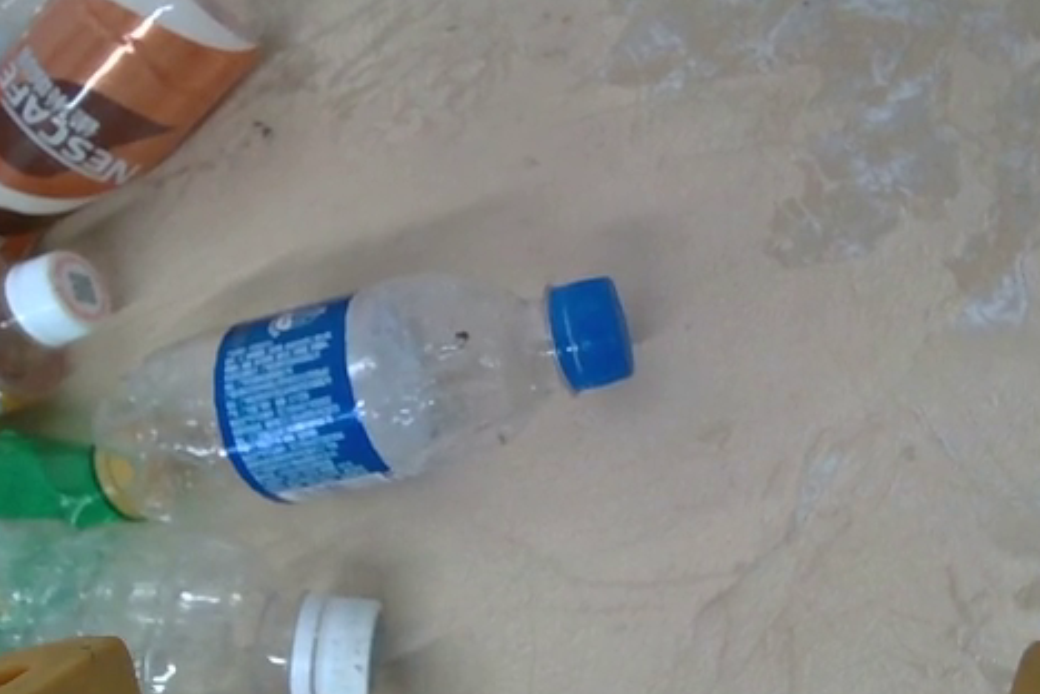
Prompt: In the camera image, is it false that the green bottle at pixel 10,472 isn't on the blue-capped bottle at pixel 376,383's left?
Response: Yes

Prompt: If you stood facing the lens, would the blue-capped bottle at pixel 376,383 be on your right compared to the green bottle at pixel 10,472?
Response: No

